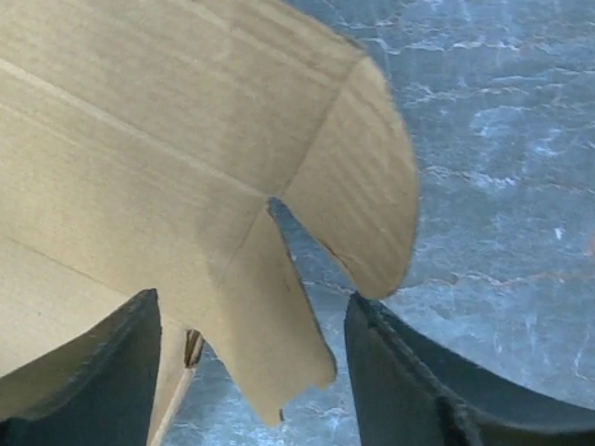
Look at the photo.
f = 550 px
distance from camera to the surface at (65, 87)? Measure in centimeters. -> 13.5
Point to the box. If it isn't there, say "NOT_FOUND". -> (40, 122)
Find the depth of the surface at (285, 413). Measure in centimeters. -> 26.3
